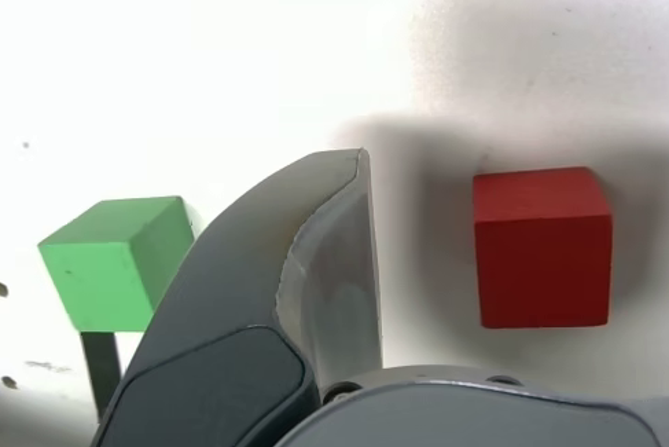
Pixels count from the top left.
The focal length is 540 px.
(1) I'm about to grab the red cube. How wide is it?
Solution: around 4.0 cm
(2) Can you tell how far the red cube is from the camera?
Solution: around 16.1 cm
